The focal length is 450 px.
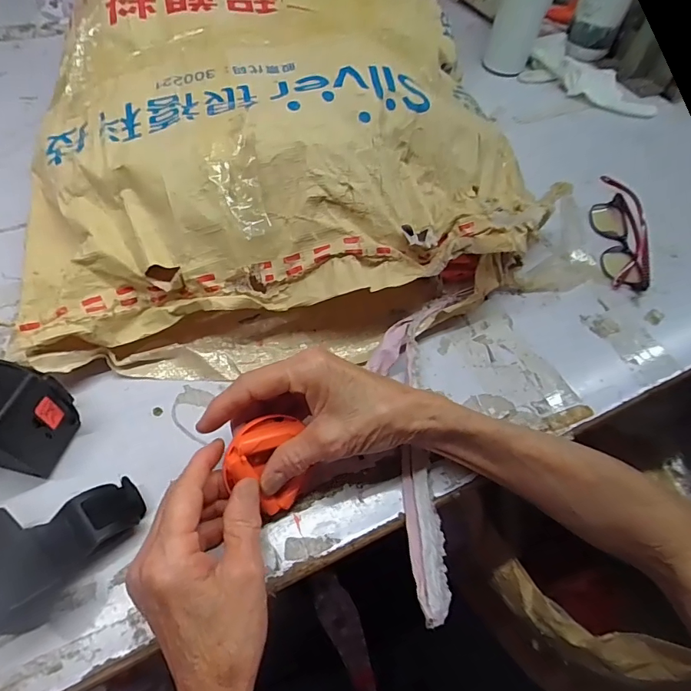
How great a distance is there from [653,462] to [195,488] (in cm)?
62.9

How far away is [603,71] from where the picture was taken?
707mm

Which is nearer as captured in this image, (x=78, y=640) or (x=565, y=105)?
(x=78, y=640)

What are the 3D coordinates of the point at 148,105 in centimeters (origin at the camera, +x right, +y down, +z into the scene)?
(-15.5, -18.9, 35.5)

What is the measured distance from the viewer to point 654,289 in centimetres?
44.1

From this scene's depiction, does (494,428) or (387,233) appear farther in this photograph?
(387,233)

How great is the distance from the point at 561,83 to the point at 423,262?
0.531 meters

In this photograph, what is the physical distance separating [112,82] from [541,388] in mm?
442

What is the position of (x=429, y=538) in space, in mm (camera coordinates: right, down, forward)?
(56, 129, 301)

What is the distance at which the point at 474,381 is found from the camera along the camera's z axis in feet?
1.238

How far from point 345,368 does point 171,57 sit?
1.023ft

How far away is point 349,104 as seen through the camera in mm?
350

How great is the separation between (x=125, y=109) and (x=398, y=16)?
1.074 feet

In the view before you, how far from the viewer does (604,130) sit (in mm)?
790

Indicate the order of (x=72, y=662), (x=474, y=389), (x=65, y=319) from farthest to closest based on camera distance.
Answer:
(x=474, y=389)
(x=65, y=319)
(x=72, y=662)

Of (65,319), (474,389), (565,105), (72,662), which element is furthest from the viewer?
(565,105)

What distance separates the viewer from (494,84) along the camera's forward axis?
69.9cm

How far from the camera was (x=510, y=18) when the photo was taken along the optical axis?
641 mm

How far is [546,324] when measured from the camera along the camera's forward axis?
0.421 m

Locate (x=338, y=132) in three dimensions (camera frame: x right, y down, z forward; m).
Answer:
(-0.006, -0.161, 0.340)

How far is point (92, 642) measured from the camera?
10.30 inches

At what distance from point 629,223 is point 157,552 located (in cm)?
53.2
